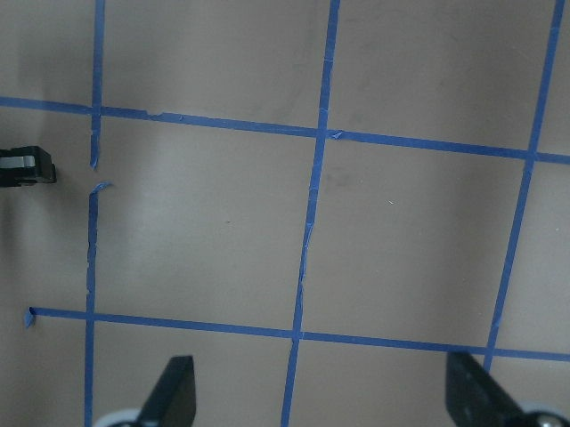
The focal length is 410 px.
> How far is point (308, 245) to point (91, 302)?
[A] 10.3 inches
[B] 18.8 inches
A
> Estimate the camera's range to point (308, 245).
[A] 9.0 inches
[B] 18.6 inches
B
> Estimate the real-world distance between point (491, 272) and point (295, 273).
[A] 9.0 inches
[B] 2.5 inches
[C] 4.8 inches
A
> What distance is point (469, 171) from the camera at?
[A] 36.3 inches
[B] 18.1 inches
B
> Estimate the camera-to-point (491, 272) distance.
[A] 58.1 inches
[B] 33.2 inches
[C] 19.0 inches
C
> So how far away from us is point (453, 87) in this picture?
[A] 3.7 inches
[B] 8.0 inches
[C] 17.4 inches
C
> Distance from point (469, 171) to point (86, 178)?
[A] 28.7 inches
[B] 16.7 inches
B
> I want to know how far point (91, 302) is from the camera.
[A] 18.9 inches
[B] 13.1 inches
A
